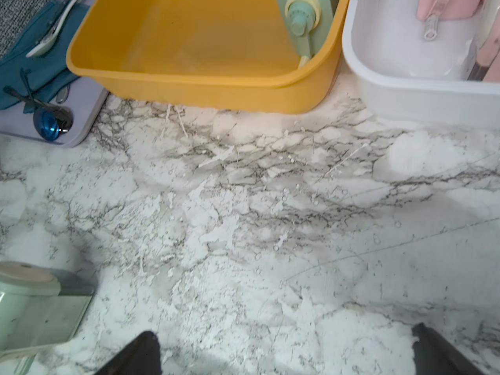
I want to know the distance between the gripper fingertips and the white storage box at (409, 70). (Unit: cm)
28.5 centimetres
